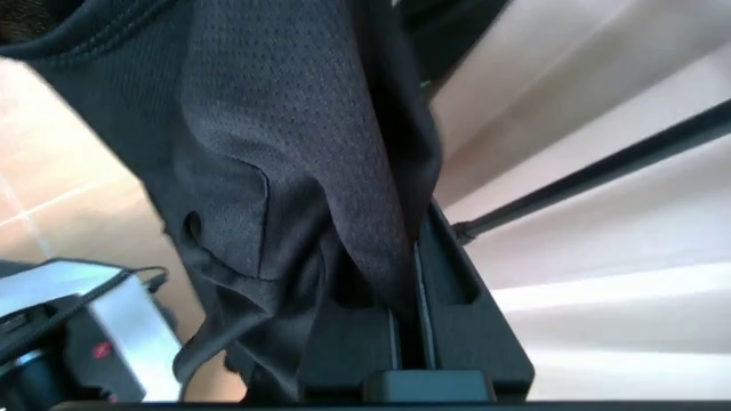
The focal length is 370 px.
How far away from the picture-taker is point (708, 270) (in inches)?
20.12

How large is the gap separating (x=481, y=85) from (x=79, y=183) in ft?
3.509

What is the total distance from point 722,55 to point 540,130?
23.4cm

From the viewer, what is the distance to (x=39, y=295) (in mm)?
720

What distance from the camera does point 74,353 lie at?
0.719 metres

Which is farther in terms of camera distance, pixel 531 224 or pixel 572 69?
pixel 531 224

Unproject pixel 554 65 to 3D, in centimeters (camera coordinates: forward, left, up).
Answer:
(53.5, -28.1, 20.5)

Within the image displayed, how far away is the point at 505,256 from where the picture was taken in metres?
0.832

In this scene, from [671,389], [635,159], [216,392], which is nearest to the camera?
[635,159]

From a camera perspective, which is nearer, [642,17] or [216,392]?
[642,17]

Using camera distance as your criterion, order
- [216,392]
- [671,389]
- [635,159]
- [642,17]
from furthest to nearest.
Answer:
[216,392]
[671,389]
[642,17]
[635,159]

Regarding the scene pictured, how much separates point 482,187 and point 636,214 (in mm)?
274

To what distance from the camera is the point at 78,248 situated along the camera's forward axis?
0.961m

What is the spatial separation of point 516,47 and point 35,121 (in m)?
1.233

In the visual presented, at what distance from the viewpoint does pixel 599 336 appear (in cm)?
70.6

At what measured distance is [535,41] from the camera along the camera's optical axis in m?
0.523

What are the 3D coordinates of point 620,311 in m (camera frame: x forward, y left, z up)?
(0.652, -0.462, -0.190)

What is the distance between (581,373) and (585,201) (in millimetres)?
409

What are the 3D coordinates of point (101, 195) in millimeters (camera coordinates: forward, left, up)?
(1022, 733, 27)

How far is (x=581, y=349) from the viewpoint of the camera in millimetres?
752

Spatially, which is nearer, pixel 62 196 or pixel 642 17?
pixel 642 17

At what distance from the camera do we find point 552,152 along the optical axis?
23.68 inches

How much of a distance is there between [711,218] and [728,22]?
24.3 cm
